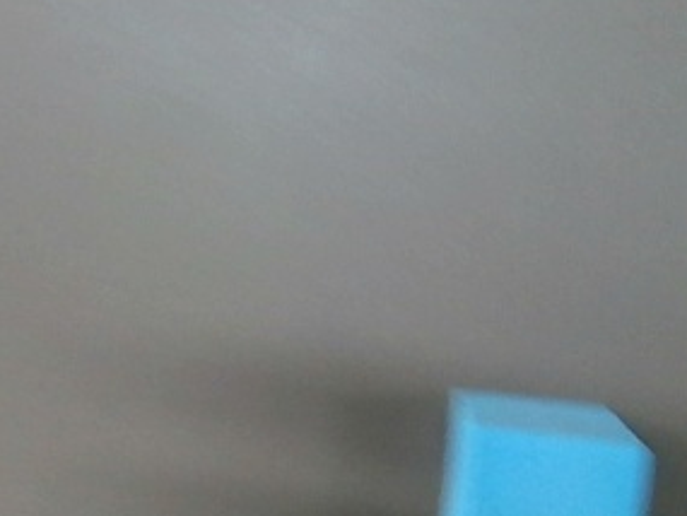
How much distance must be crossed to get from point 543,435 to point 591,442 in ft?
0.057

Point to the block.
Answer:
(545,505)

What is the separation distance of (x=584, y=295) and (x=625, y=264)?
0.066 ft

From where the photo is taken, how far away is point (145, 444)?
41.5 cm

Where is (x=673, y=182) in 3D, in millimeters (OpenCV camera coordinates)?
(128, -31, 393)

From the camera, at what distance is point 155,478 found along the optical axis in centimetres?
41.7

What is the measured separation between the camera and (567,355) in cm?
40.3

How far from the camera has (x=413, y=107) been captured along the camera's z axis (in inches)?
15.45

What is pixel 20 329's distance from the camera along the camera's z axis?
0.411 meters

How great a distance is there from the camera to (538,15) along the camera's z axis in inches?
15.19

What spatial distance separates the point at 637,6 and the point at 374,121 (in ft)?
0.363

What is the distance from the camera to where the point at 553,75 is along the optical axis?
38.9 centimetres

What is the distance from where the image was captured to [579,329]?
1.317ft

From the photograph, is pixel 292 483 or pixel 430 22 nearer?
pixel 430 22

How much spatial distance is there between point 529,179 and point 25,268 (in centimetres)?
22.0

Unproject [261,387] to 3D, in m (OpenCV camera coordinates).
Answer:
(-0.036, 0.056, 0.410)
